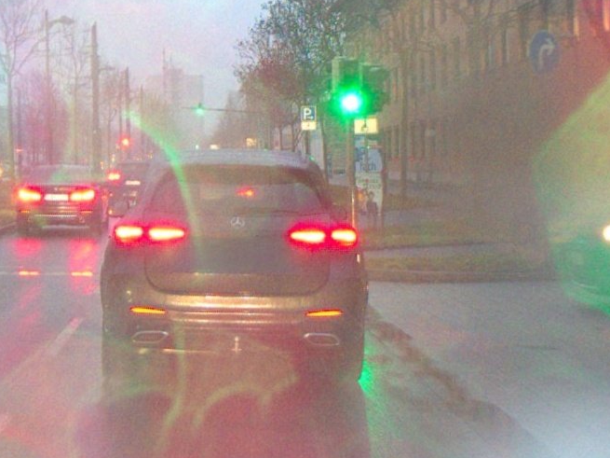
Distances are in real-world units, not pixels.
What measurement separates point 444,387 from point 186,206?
2.02m

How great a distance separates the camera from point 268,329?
9.66 m

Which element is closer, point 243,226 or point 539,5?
point 243,226

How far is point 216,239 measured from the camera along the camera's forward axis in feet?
31.7

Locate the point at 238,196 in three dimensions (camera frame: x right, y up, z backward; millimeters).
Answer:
(-432, 201, -9712)

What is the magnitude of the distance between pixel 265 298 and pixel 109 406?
1187 millimetres

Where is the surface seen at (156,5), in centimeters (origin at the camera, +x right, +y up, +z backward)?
(-97, 139, -977)

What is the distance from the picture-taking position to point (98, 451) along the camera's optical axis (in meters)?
9.41

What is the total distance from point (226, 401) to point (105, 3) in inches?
99.9

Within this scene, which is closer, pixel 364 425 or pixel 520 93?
pixel 364 425

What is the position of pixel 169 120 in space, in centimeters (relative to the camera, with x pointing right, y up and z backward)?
(-87, 66, -961)

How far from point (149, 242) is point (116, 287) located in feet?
1.12

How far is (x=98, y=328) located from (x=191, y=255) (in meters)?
0.74

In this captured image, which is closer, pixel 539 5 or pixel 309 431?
pixel 309 431

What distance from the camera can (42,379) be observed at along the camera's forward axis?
30.9 ft

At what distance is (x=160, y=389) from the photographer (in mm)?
9590

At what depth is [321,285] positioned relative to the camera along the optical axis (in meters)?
9.72

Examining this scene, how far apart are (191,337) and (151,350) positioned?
0.27 meters

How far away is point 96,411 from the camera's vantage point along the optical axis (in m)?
9.47

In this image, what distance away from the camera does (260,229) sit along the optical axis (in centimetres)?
972

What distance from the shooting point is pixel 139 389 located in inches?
377
